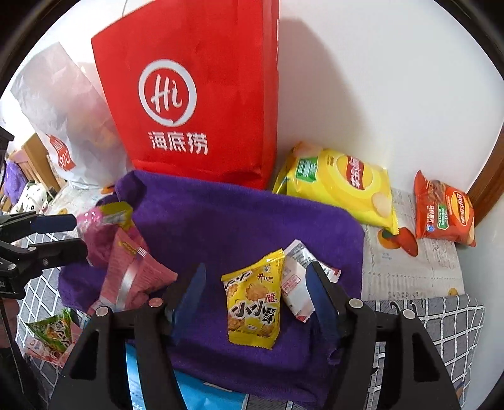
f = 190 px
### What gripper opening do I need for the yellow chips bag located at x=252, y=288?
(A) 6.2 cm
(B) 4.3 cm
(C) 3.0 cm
B

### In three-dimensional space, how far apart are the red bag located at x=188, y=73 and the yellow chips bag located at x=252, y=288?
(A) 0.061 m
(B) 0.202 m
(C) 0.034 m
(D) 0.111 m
B

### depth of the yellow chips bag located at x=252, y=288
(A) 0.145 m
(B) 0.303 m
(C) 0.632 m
A

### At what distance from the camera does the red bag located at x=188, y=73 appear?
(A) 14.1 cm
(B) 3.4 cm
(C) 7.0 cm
A

